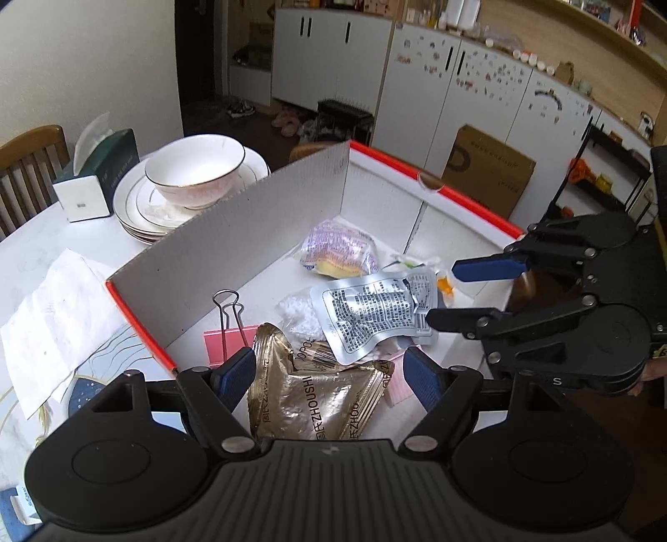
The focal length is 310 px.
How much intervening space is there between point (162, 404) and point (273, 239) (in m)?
0.246

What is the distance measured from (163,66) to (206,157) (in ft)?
3.146

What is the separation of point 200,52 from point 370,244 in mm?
3037

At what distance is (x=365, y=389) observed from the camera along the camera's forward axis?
0.206m

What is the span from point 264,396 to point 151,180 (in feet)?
0.791

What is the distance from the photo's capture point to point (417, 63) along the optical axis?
1.432m

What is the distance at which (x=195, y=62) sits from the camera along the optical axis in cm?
217.8

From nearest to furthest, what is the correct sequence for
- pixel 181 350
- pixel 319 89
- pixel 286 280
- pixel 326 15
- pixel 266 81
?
pixel 181 350 → pixel 286 280 → pixel 326 15 → pixel 319 89 → pixel 266 81

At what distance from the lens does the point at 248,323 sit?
11.27 inches

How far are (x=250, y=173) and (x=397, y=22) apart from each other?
1716 mm

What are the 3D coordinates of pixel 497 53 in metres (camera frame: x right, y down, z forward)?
(0.863, -1.161, 1.122)

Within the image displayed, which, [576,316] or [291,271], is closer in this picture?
[576,316]

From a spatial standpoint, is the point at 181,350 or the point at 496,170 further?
the point at 496,170

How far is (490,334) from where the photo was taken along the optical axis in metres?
0.151

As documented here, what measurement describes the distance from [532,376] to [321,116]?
2263 mm

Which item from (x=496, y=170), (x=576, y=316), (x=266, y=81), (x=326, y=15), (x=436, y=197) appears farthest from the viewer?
(x=266, y=81)

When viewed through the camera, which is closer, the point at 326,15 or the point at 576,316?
the point at 576,316

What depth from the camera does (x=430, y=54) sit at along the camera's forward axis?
135.4 cm

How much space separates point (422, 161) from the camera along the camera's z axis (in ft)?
5.963

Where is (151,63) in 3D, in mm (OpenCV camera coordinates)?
(-660, -792, 807)

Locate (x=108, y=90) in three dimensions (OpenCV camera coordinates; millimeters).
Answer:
(-782, -662, 740)

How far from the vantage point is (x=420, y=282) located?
270 millimetres

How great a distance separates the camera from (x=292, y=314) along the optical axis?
0.261 meters
